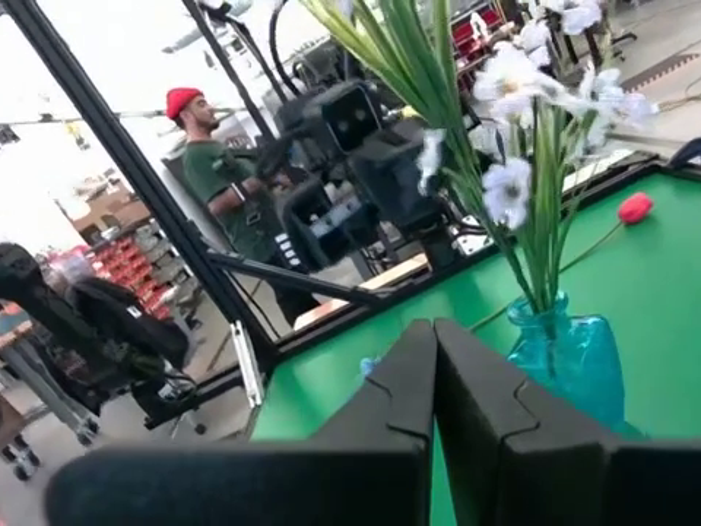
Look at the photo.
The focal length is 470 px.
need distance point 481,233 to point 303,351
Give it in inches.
The distance is about 14.9 in.

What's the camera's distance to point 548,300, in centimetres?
It's 32.1 cm away.

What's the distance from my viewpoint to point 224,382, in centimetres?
The camera is 90.2 cm from point 224,382.

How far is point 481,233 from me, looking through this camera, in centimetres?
80.9 cm.

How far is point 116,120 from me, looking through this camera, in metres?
That's 0.749 m.

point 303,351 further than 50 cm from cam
yes

